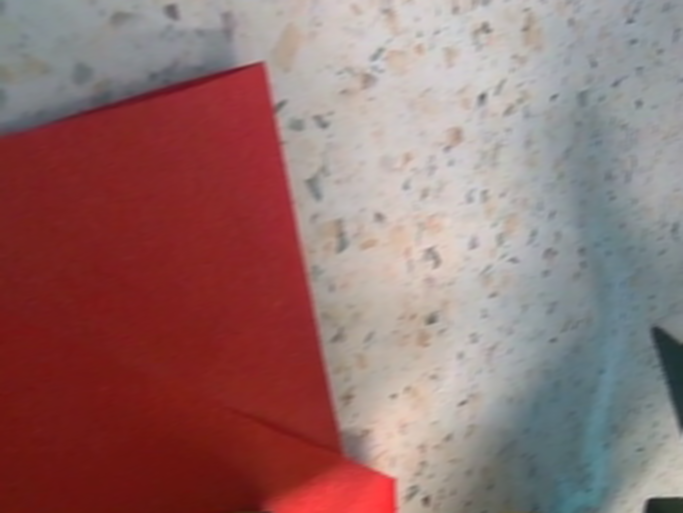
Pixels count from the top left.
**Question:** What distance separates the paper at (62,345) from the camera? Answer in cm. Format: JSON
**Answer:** {"value_cm": 7}

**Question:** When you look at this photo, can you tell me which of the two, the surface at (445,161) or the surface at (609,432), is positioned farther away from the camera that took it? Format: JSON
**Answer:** {"value": "surface at (609,432)"}

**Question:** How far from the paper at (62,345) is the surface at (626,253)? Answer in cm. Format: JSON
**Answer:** {"value_cm": 14}

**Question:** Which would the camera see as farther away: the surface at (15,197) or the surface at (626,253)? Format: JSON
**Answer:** {"value": "surface at (626,253)"}

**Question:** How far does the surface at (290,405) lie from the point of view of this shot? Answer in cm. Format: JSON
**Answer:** {"value_cm": 9}

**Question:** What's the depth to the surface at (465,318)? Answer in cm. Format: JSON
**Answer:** {"value_cm": 12}

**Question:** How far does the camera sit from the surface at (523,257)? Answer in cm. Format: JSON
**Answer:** {"value_cm": 13}

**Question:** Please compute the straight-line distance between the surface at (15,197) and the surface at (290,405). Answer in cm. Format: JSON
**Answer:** {"value_cm": 4}

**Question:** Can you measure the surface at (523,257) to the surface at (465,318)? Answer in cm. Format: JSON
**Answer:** {"value_cm": 2}

